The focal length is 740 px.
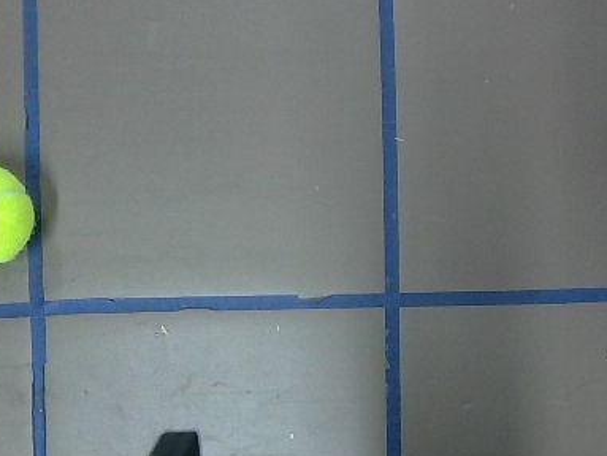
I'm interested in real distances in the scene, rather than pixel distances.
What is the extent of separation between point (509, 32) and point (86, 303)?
0.337 m

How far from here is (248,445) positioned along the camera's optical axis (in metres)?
0.496

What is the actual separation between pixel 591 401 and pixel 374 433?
14.9cm

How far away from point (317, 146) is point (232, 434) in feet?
0.663

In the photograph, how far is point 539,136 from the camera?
1.620 feet

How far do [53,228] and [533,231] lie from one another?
12.67 inches

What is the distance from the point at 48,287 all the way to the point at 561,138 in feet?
1.177

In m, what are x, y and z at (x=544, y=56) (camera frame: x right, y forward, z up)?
(0.163, 0.496, 0.116)

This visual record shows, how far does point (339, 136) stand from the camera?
1.648 feet

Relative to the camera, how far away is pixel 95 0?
517mm

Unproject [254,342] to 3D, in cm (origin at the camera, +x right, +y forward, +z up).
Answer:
(-3.3, 49.9, -7.7)

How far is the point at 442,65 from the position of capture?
50.0cm

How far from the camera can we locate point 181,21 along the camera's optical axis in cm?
51.3

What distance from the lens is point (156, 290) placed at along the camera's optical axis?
1.657ft

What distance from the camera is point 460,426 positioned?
0.487m

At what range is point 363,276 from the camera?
49.6cm

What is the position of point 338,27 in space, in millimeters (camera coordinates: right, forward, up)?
(24, 506, 134)

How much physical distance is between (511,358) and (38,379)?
0.317 meters
